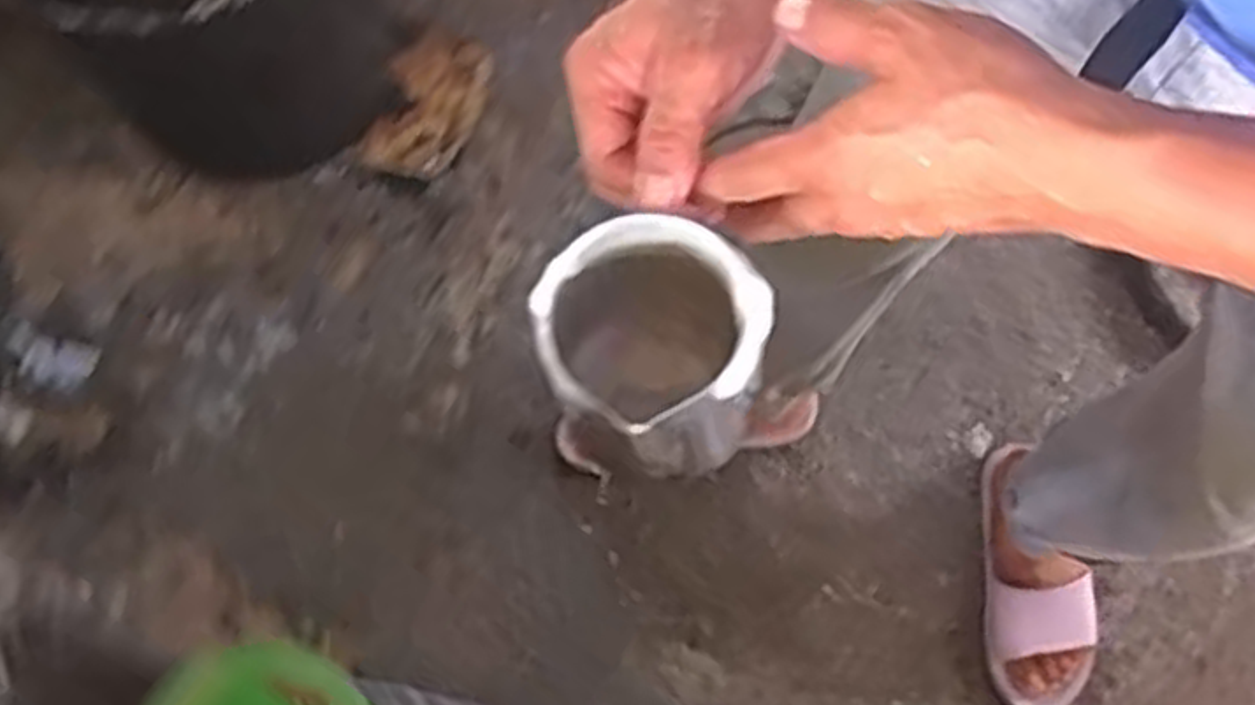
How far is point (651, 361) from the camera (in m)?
0.451
